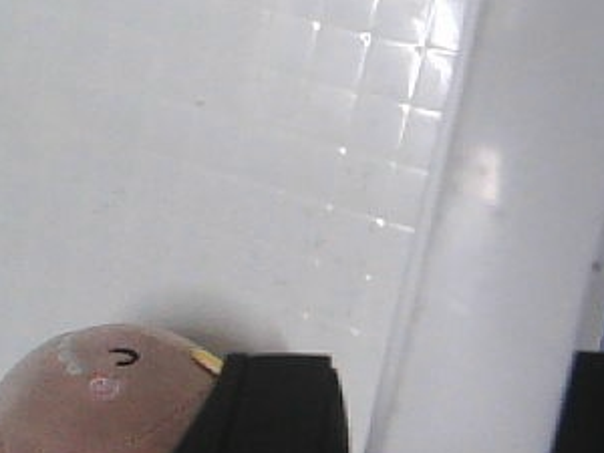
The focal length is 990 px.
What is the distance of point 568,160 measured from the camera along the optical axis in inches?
3.27

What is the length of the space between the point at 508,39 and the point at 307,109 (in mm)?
246

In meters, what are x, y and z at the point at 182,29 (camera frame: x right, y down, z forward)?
(-0.040, -0.067, 0.340)

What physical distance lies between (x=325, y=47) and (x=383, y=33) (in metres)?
0.020

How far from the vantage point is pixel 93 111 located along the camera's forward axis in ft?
1.169

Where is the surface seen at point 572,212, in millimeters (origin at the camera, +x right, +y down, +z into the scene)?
(23, -1, 83)

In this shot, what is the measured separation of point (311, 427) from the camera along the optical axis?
0.098 meters

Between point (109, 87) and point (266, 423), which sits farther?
point (109, 87)

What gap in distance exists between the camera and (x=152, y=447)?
0.270 m

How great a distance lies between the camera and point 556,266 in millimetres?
84

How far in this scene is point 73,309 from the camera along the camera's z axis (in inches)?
14.53

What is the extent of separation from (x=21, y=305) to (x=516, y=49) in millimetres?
320

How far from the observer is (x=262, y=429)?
9.8cm

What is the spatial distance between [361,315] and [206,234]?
0.062 m

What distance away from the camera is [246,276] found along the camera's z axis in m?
0.344

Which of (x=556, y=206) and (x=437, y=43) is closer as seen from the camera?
(x=556, y=206)

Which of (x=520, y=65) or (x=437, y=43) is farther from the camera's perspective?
(x=437, y=43)

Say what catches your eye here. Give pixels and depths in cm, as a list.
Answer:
- dull reddish-brown rounded fruit (79, 443): 27.0 cm
